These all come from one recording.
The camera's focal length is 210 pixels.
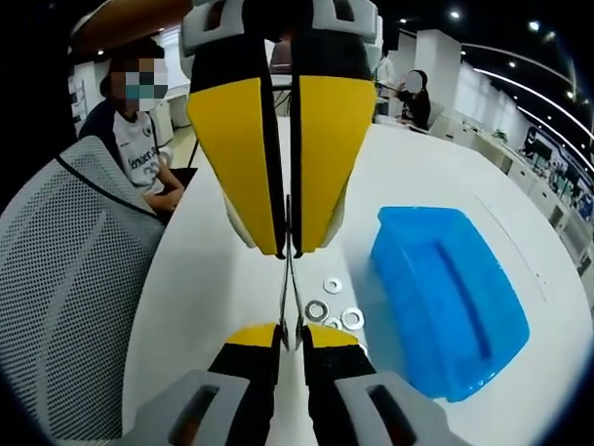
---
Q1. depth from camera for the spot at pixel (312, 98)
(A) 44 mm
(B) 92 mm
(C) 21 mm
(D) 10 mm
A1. A

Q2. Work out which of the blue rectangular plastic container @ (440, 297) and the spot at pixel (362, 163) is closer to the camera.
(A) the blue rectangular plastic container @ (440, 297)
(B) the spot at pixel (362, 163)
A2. A

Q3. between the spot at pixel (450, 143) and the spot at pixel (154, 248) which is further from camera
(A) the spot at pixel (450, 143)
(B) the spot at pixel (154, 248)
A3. A

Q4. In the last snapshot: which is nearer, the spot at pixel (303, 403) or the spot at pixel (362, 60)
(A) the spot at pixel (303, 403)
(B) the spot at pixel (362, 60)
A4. B

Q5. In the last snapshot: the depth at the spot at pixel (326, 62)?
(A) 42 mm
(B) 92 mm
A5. A

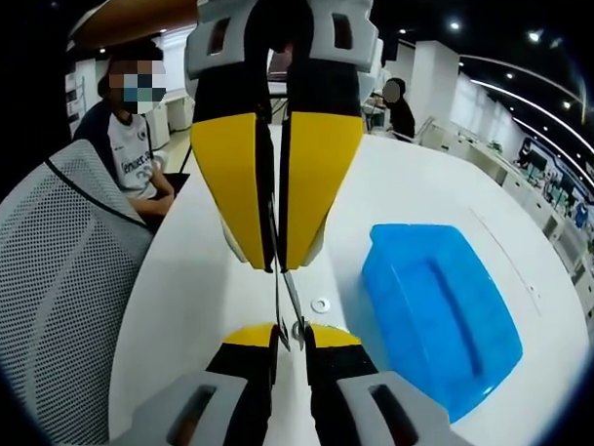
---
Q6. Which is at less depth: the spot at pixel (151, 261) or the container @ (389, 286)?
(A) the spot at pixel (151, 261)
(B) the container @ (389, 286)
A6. B

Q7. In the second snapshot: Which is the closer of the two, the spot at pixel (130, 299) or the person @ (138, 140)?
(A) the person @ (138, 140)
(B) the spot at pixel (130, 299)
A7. B

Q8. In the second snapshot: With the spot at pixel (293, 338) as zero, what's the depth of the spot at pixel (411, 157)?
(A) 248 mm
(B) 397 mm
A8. B

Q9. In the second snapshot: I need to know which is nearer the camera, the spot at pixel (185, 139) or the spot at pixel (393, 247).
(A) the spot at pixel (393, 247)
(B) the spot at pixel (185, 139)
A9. A

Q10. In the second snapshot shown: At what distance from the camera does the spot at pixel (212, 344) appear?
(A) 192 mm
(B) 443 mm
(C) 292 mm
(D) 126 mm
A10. D

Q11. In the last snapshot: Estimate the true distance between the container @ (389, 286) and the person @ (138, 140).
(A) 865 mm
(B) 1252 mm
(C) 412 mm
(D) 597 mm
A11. A

